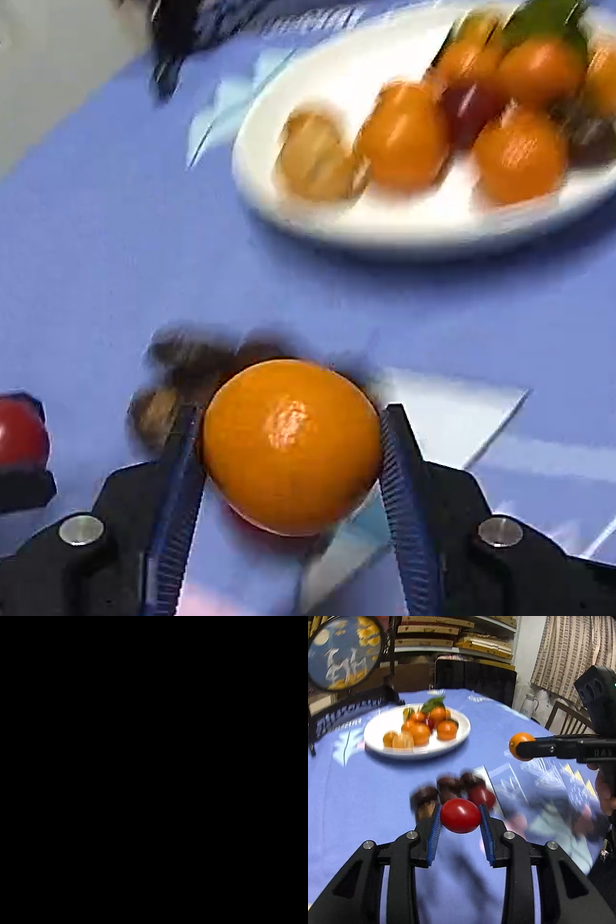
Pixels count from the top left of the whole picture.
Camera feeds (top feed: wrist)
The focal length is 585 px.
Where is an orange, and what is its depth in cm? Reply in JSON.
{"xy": [292, 445], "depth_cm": 10.6}
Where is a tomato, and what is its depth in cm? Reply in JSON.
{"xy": [7, 432], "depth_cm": 16.5}
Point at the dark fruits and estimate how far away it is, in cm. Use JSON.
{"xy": [186, 378], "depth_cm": 23.4}
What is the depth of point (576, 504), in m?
0.17
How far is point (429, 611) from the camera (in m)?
0.07
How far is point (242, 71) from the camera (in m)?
0.51
